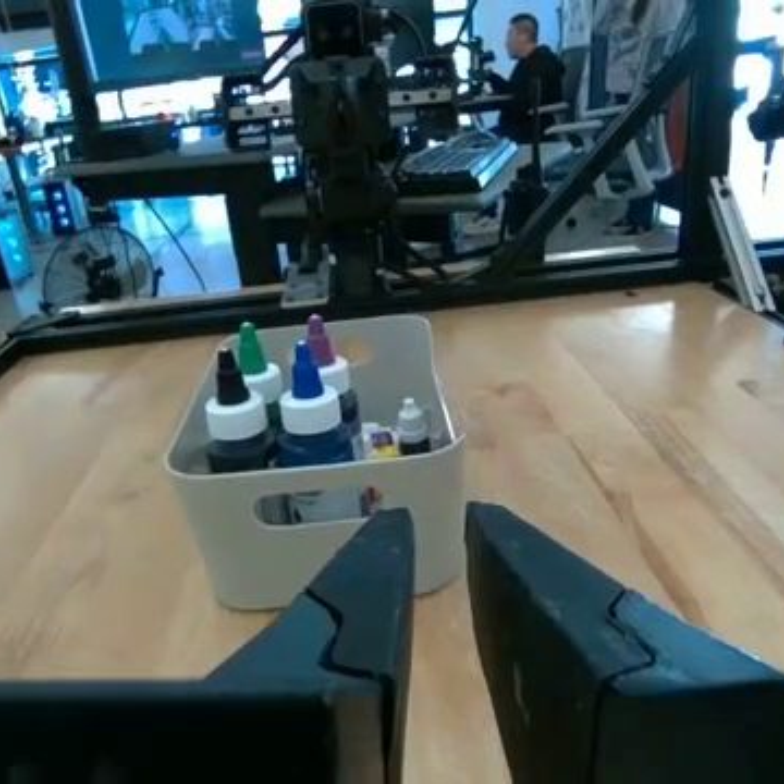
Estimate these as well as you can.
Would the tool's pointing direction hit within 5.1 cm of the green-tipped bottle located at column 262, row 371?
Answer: no
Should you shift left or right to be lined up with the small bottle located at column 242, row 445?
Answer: left
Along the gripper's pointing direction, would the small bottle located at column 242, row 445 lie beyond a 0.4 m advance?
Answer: no
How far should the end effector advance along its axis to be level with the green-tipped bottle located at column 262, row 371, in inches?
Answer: 9.4 in
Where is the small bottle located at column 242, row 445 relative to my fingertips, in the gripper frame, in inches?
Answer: 2.7 in to the left, 2.9 in down, 7.8 in forward
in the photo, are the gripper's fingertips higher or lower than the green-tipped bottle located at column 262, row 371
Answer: lower
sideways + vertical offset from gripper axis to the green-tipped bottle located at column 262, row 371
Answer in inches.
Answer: 2.5 in to the left, 2.0 in down
